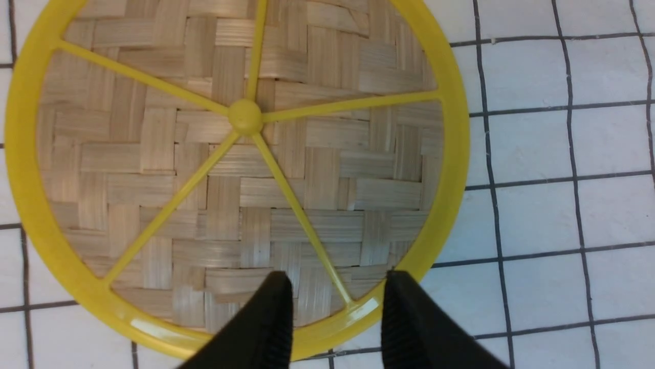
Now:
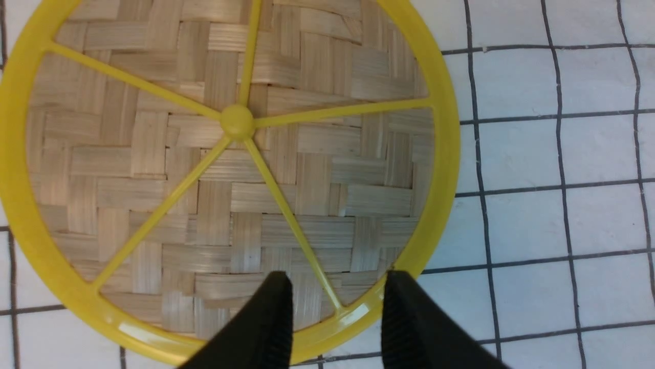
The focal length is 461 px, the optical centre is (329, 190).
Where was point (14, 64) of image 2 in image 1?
[24, 63]
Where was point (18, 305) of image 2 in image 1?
[31, 301]
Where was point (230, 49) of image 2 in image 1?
[237, 44]
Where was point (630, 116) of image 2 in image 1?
[643, 106]
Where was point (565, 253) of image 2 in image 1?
[577, 245]
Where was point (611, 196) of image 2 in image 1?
[623, 187]
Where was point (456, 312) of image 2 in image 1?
[467, 306]
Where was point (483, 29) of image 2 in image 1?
[492, 20]
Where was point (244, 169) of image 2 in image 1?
[253, 164]
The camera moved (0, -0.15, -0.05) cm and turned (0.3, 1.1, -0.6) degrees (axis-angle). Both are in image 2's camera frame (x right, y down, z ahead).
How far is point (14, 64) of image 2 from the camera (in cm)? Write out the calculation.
Match in image 1: (24, 63)
Lens distortion: small
Without the rotation = (24, 63) rotated by (-0.3, -1.1, 0.6) degrees = (13, 61)
Parallax in y = 61 - 64 = -3 px, too small to triangulate
Estimated depth ≈ 20.6 cm
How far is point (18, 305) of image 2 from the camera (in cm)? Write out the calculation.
Match in image 1: (31, 301)
Lens distortion: small
Without the rotation = (31, 301) rotated by (-0.3, -1.1, 0.6) degrees = (17, 302)
Parallax in y = 302 - 305 = -3 px, too small to triangulate
Estimated depth ≈ 20.8 cm
